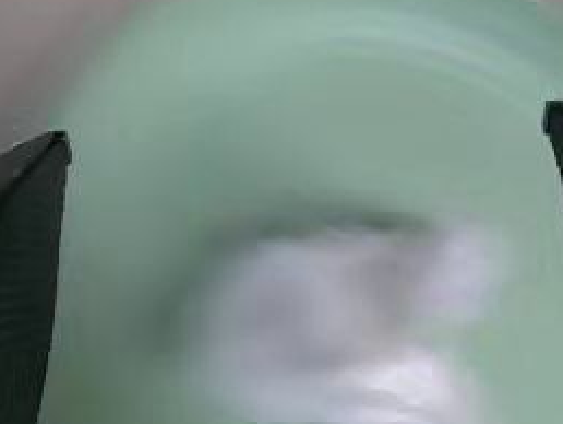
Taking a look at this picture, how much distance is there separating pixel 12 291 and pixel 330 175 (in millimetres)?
140

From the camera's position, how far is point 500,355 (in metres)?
0.219

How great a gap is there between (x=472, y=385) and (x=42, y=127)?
0.126 meters

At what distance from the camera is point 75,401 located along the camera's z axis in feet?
0.625

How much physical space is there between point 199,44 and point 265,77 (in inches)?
0.80

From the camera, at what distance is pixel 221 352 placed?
0.204 m

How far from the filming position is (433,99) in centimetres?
24.9

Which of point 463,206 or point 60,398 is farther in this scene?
point 463,206

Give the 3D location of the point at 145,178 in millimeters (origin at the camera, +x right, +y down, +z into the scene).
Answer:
(-34, -9, 216)

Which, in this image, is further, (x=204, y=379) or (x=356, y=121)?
(x=356, y=121)

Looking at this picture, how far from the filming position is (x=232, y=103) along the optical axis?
9.13 inches

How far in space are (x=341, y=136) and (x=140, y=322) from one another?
0.076 meters

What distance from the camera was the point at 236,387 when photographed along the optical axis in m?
0.201

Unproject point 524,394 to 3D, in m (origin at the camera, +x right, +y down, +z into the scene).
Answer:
(0.058, 0.043, 0.216)

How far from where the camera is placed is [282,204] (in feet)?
0.737

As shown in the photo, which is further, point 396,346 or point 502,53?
point 502,53

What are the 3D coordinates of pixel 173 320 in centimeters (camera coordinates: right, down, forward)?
(-2.5, 2.5, 20.4)

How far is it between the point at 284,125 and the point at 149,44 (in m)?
0.043

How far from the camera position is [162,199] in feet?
0.707

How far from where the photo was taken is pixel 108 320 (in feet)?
0.652

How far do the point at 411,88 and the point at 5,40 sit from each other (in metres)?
0.116
